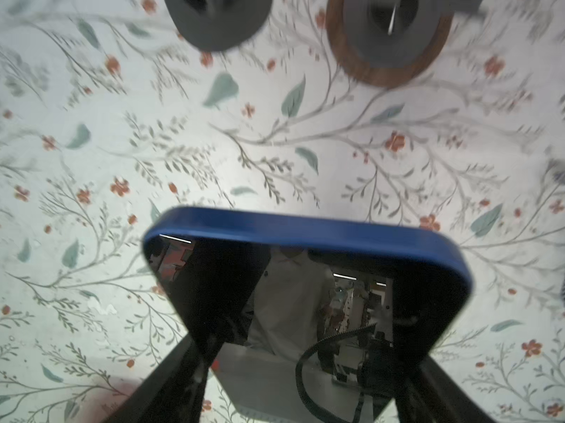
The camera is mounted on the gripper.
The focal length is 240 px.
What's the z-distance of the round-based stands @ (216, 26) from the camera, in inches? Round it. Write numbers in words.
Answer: seven inches
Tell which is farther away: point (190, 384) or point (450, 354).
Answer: point (450, 354)
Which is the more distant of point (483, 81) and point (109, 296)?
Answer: point (109, 296)
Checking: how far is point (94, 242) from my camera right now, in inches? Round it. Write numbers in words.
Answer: nine inches
